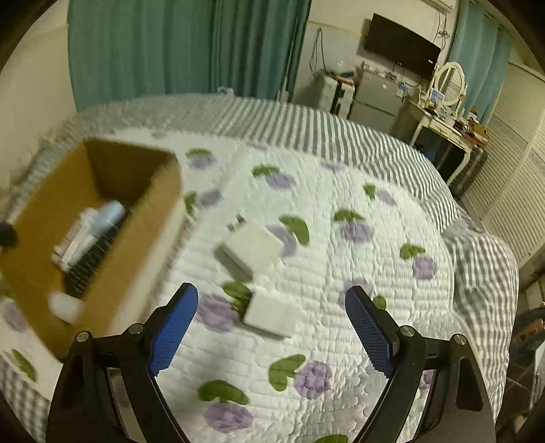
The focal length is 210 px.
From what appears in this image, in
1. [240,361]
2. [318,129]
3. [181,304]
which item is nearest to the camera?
[181,304]

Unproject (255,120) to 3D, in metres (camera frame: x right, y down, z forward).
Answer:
(-0.040, -0.256, 0.449)

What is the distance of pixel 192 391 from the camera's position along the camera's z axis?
0.154 metres

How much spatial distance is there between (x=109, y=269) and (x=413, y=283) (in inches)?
13.11

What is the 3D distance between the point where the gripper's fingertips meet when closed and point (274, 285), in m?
0.105

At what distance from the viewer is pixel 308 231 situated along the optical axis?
272 millimetres

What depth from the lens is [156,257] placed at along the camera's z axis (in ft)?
0.618

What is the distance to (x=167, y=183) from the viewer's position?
0.585 feet

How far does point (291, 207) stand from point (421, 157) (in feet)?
1.724

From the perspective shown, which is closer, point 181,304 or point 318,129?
point 181,304

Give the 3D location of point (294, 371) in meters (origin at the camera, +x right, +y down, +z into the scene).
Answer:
(0.023, 0.151, 0.184)

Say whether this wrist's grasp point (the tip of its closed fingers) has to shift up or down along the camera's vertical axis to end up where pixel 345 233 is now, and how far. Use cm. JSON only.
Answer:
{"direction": "up", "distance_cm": 2.9}

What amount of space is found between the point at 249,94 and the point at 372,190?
2139 millimetres

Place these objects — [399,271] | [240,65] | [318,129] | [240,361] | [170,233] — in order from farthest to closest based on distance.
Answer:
[240,65]
[318,129]
[399,271]
[170,233]
[240,361]

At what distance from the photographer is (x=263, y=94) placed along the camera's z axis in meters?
1.910

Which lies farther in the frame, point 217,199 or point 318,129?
point 318,129

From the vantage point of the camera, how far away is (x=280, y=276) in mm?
235

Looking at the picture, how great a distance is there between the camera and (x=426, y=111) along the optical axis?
1.260m

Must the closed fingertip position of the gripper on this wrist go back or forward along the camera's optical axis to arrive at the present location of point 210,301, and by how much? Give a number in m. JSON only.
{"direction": "forward", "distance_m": 0.082}

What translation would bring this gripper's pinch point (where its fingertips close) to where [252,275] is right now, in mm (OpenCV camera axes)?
(-21, 12, 86)

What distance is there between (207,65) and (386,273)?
7.770 ft

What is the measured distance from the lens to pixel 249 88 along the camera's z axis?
1.866 m

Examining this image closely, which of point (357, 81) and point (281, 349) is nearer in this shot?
point (281, 349)

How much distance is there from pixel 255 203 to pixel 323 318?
17.5cm

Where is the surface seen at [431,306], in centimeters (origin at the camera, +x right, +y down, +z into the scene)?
(21.8, 10.7, 21.1)

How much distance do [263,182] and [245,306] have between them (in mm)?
189

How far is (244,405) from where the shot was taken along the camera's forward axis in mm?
155
